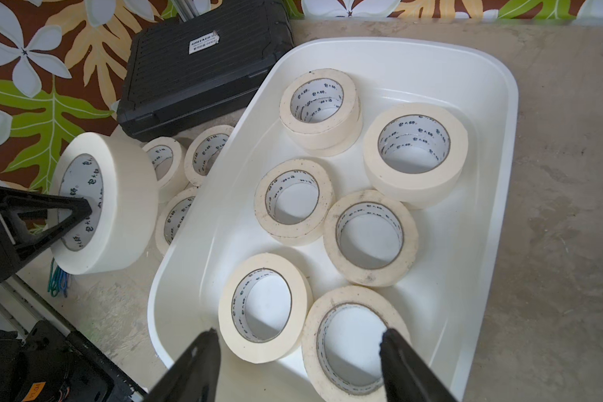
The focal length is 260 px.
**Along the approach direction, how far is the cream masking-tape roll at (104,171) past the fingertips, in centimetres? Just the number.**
13.9

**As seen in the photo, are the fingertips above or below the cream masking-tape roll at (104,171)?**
Below.

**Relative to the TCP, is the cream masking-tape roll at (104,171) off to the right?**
No.

